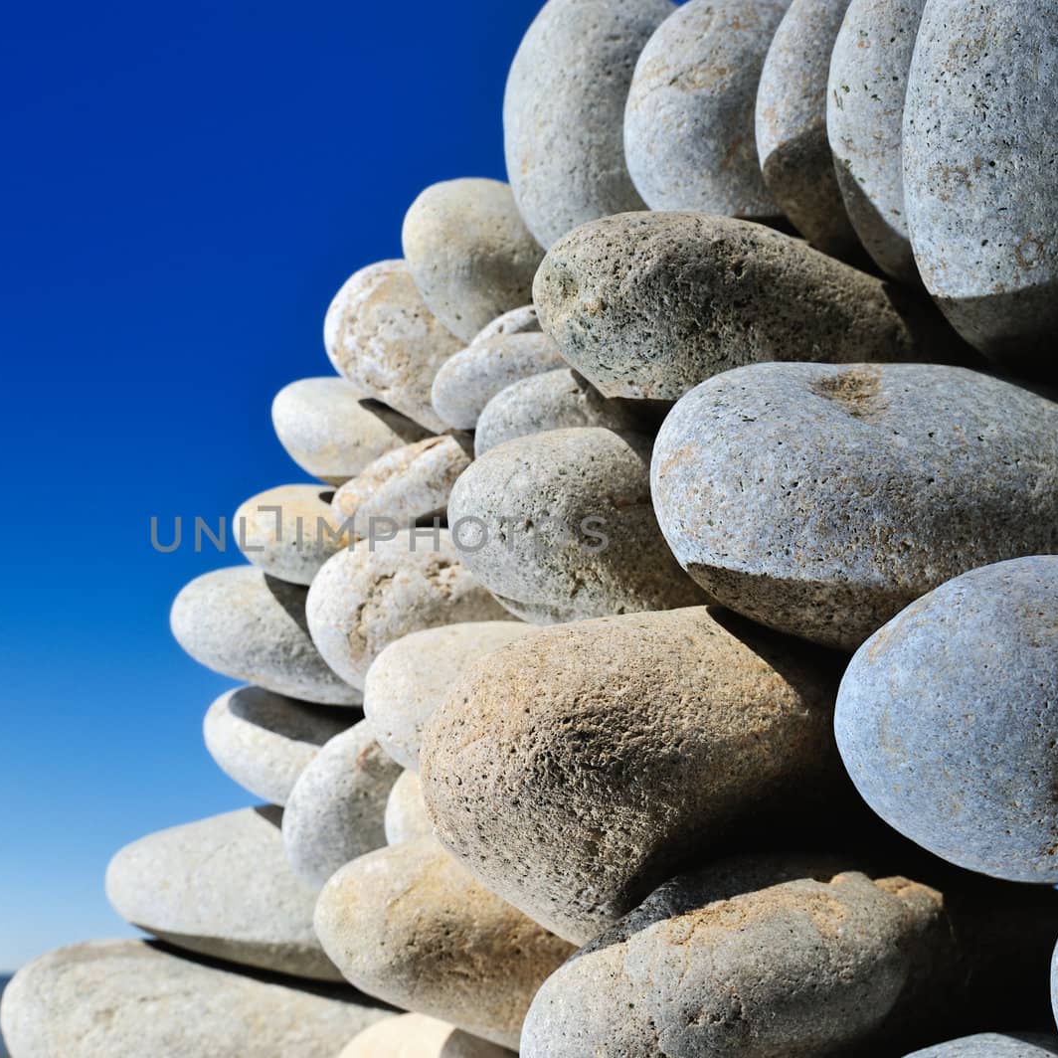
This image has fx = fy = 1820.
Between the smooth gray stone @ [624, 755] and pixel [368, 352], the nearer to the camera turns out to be the smooth gray stone @ [624, 755].
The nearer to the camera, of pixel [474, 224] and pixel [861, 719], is pixel [861, 719].
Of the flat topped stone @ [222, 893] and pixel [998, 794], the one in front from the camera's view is pixel [998, 794].
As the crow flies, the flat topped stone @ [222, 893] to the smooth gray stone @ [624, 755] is 0.299 m.
